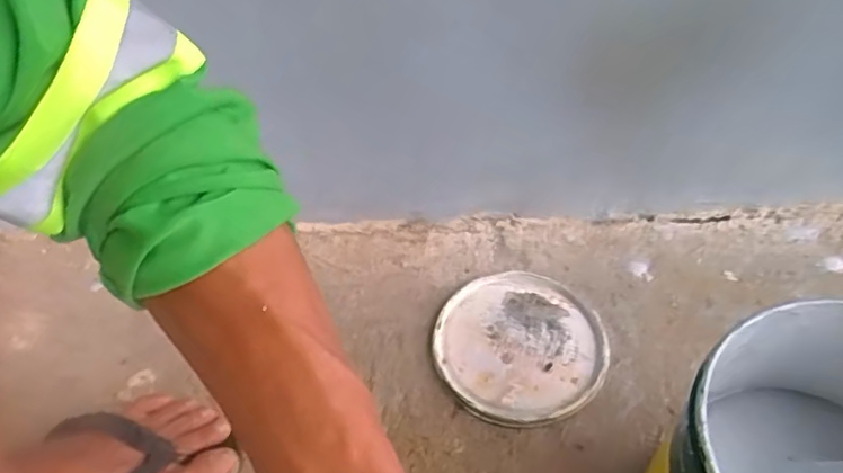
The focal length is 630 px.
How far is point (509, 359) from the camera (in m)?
0.564
